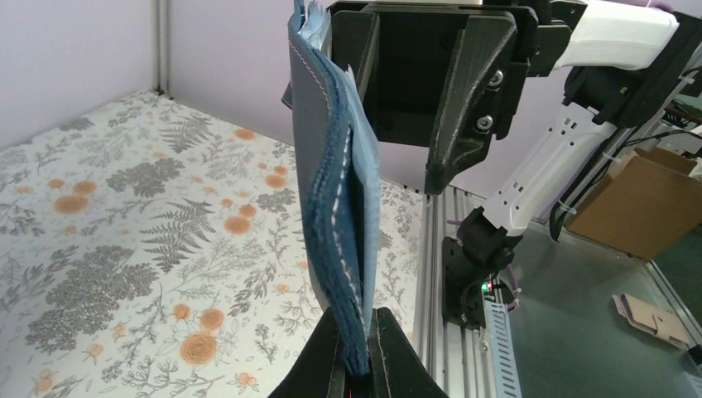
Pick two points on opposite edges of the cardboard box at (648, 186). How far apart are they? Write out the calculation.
Actual size ~ 26.2 cm
Edge pixels: (623, 252), (663, 150)
Size in pixels = sqrt((663 - 623)**2 + (252 - 150)**2) = 110 px
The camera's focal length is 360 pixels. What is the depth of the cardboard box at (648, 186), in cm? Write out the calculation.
Depth = focal length * actual size / size in pixels = 360 * 26.2 / 110 = 85.7 cm
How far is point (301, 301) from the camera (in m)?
0.516
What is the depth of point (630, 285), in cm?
79.3
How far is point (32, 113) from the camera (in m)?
0.596
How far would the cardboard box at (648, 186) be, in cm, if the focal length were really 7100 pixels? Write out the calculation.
Depth = focal length * actual size / size in pixels = 7100 * 26.2 / 110 = 1691.1 cm
